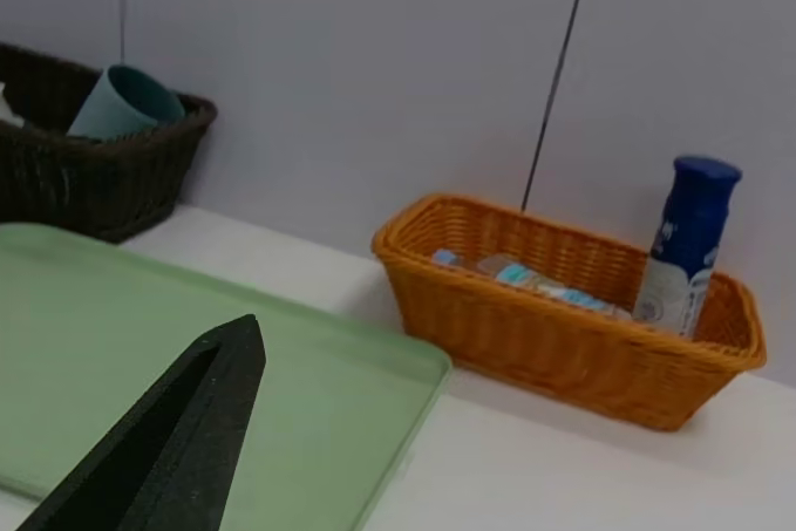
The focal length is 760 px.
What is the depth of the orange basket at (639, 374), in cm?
51.1
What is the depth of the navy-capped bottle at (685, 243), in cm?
54.3
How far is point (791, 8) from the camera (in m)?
0.576
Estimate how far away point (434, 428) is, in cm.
50.8
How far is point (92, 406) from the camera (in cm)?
44.2
